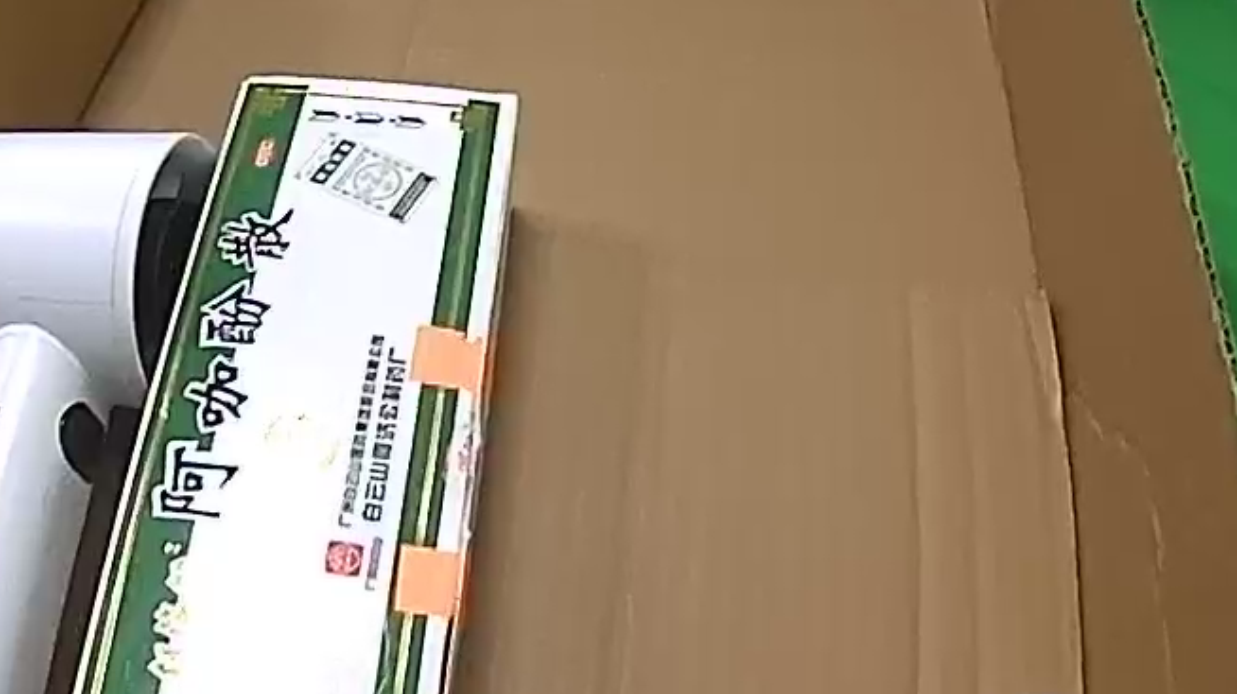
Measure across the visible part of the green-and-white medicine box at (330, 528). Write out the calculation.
Actual size ≈ 6.2 cm
Opposite edges: (123, 499), (467, 548)
Apparent size = √((467 - 123)² + (548 - 499)²) = 347 px
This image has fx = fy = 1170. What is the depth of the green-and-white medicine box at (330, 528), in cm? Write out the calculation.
Depth = focal length · actual size / apparent size = 1170 · 6.2 / 347 = 20.9 cm
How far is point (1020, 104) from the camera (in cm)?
29.6
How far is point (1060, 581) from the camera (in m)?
0.23
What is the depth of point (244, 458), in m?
0.20
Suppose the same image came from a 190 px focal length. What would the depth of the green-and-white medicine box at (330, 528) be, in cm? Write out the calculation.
Depth = focal length · actual size / apparent size = 190 · 6.2 / 347 = 3.4 cm
